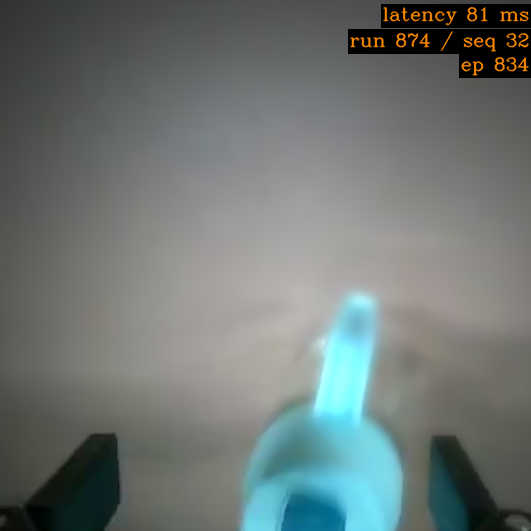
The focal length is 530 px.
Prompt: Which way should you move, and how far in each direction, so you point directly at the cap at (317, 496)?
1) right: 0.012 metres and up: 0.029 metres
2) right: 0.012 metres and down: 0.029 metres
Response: 2)

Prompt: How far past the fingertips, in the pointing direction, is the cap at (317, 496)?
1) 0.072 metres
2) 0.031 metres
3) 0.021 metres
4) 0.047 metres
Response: 3)

